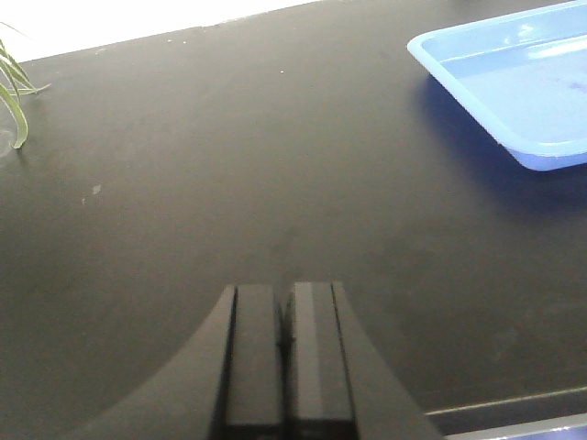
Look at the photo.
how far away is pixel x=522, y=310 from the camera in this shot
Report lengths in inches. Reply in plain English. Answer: Pixel x=522, y=310 appears at a camera distance of 10 inches.
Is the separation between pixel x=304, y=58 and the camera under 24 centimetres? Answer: No.
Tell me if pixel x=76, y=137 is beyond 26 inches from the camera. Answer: No.
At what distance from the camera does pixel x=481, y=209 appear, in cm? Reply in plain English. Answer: Seen from the camera, pixel x=481, y=209 lies at a depth of 31 centimetres.
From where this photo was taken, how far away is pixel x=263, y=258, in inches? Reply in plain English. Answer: Measured from the camera, pixel x=263, y=258 is 12 inches away.
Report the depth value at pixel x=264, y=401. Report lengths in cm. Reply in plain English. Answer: Measured from the camera, pixel x=264, y=401 is 8 centimetres away.
